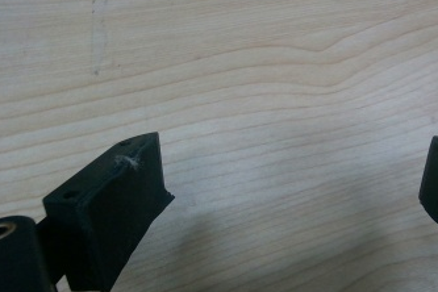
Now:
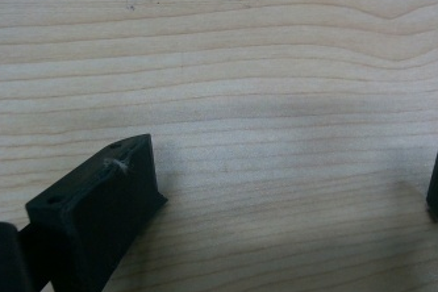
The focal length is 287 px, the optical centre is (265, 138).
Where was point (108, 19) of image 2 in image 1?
[75, 86]
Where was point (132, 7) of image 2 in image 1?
[96, 72]
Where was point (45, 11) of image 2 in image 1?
[17, 87]
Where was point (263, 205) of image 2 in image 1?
[229, 229]
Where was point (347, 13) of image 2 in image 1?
[284, 51]
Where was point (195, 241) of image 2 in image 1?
[174, 270]
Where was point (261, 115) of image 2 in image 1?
[219, 151]
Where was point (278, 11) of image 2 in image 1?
[224, 58]
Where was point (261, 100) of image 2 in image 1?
[218, 138]
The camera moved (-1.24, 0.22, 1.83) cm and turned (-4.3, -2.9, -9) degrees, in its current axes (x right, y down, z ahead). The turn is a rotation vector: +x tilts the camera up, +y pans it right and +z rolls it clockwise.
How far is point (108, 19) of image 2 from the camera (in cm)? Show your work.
Same point in image 1: (75, 86)
Lens distortion: small
Corrected for the turn = (75, 86) rotated by (4.3, 2.9, 9) degrees = (104, 38)
Disparity in y = 38 - 19 = 19 px
Pixels from centre = 38 - 138 = -100 px
Depth = (focal length * move down - pixels from centre * move ahead) / disparity = (287 * 0.22 - (-100) * 1.83) / 19 = (63.14 - (-183)) / 19 = 246.14 / 19 = 13.0 cm
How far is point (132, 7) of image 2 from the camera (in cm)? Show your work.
Same point in image 1: (96, 72)
Lens distortion: small
Corrected for the turn = (96, 72) rotated by (4.3, 2.9, 9) degrees = (125, 26)
Disparity in y = 26 - 7 = 19 px
Pixels from centre = 26 - 138 = -112 px
Depth = (focal length * move down - pixels from centre * move ahead) / disparity = (287 * 0.22 - (-112) * 1.83) / 19 = (63.14 - (-204.96)) / 19 = 268.1 / 19 = 14.1 cm
